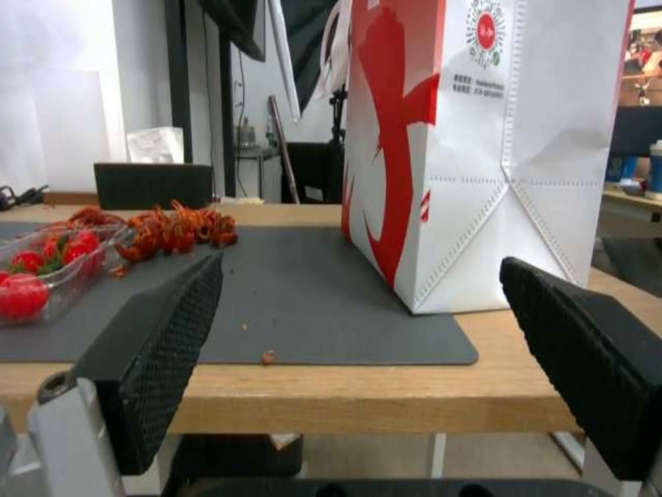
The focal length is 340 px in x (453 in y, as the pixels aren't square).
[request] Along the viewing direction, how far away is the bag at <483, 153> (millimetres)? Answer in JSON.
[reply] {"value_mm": 300}
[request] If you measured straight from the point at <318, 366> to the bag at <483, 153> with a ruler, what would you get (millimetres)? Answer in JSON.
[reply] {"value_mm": 202}
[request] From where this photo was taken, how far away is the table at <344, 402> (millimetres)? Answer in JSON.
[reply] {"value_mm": 217}
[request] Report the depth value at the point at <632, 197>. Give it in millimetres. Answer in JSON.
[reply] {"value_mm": 1016}
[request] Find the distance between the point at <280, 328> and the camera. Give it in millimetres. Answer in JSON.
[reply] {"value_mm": 290}
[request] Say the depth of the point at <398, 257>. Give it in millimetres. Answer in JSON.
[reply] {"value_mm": 338}
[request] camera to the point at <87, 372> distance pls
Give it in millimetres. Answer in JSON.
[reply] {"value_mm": 70}
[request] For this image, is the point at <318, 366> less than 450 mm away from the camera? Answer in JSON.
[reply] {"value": true}
